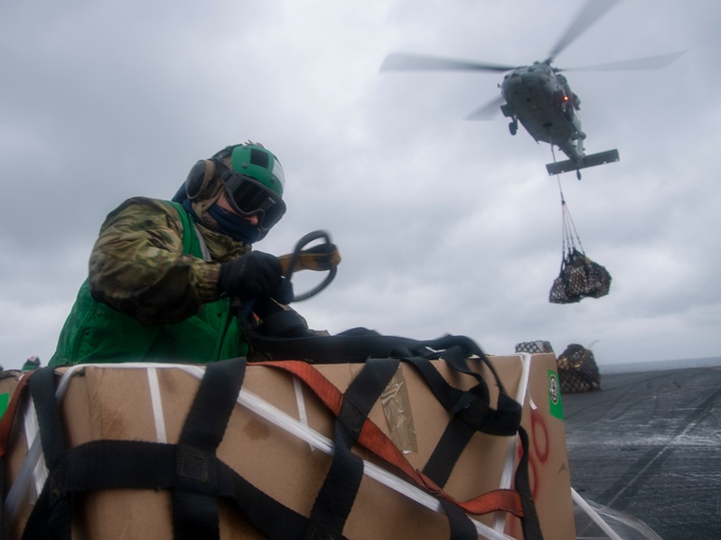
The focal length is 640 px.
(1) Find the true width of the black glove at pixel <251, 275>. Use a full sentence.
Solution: The black glove at pixel <251, 275> has a width of 0.10 m.
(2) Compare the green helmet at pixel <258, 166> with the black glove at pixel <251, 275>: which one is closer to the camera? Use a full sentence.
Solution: Of the black glove at pixel <251, 275> and the green helmet at pixel <258, 166>, the one nearer the lens is the black glove.
